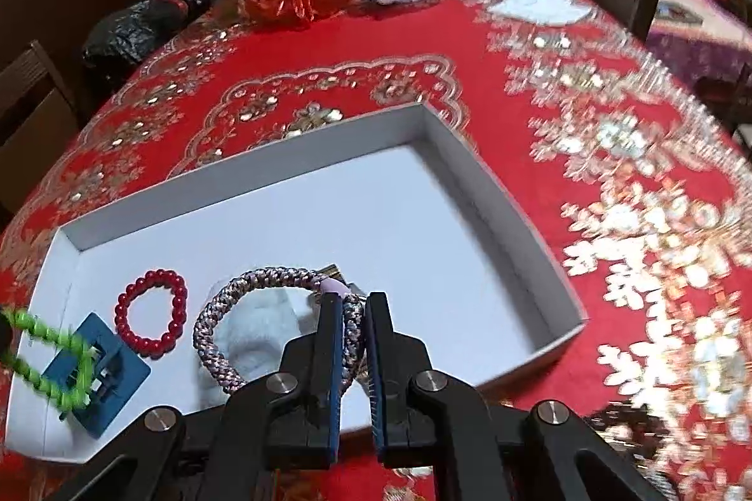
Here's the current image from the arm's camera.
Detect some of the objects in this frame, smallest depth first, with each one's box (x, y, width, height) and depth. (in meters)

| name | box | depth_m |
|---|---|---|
| blue plastic holder | [43, 313, 108, 126] | 0.197 |
| white tissue | [204, 288, 98, 118] | 0.212 |
| red bead bracelet | [114, 269, 73, 90] | 0.253 |
| white cardboard box | [5, 105, 581, 357] | 0.274 |

